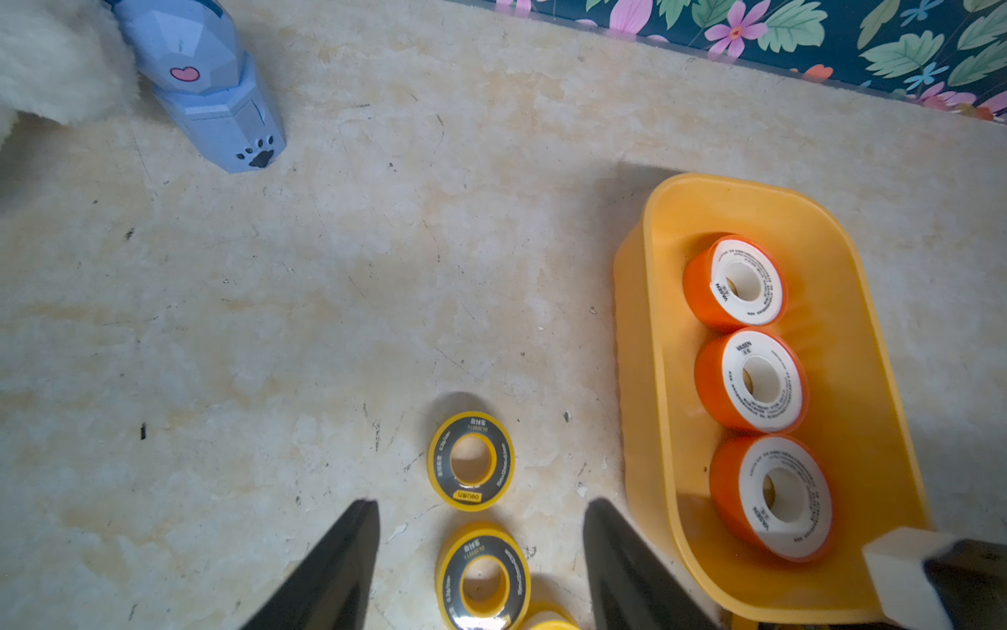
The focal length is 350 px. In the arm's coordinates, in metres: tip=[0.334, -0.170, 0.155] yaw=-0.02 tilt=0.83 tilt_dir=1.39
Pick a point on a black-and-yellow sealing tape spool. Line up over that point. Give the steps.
Black-and-yellow sealing tape spool: pixel (483, 583)
Going straight down, the gripper lands at: (453, 481)
Gap right in the picture: about 0.021 m
Gap up in the picture: about -0.056 m
Picture right, in the arm's axes = (cos(yaw), sin(yaw)) = (cos(-0.02), sin(-0.02)) = (1.000, -0.020)
Picture up, in the arm's axes = (-sin(yaw), cos(yaw)) = (0.020, 1.000)
Move = gap right * picture right + gap up * picture up = 0.021 * (1.000, -0.020) + (-0.056) * (0.020, 1.000) = (0.020, -0.056) m
Target = tip + move = (0.334, -0.170) + (0.020, -0.056) = (0.354, -0.226) m
Length of the move = sqrt(0.020^2 + (-0.056)^2) = 0.059 m
Lined up before the move (within 0.02 m)? 0.059 >= 0.02, so no
